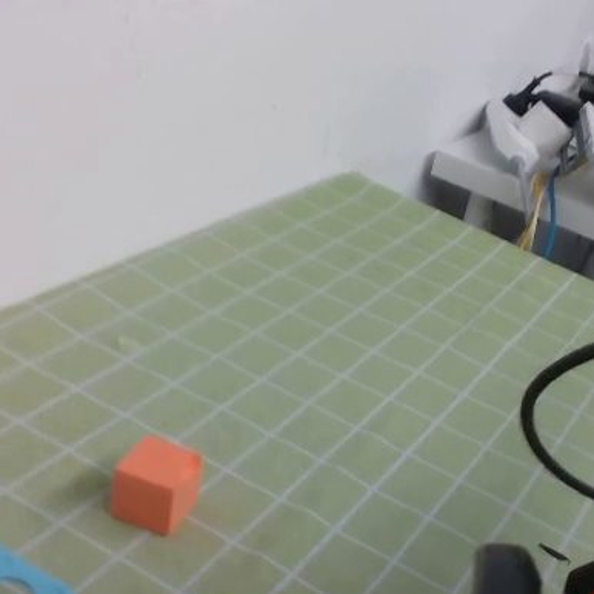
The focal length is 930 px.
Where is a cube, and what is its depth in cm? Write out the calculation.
Pixel: (157, 477)
Edges: (140, 527), (172, 442)
Span in the image = sqrt((172 - 140)^2 + (527 - 442)^2) = 91 px
Real span ≈ 5.0 cm
Distance = focal length * real span / span in the image = 930 * 5.0 / 91 = 51.1 cm
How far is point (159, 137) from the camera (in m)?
0.700
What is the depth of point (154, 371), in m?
0.636
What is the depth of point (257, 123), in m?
0.794
